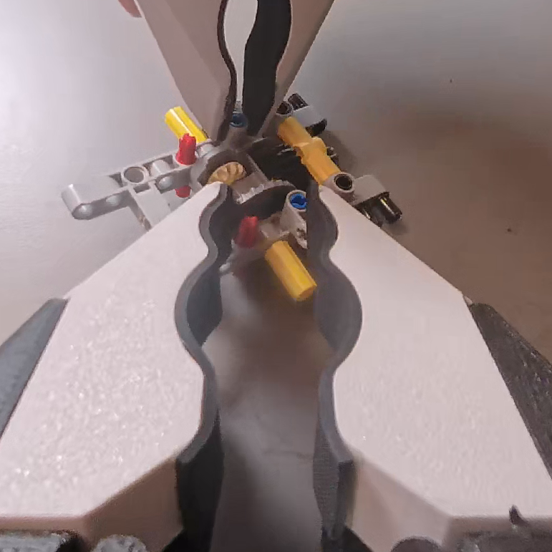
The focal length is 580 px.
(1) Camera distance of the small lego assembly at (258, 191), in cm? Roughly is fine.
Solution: approximately 15 cm
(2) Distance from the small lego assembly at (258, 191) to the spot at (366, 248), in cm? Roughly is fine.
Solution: approximately 5 cm
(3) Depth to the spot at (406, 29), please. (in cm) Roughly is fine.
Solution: approximately 22 cm
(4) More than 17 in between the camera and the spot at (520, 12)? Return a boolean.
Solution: false
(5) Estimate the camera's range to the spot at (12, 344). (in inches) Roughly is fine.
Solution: approximately 3 in
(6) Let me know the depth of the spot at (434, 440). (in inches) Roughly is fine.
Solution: approximately 3 in
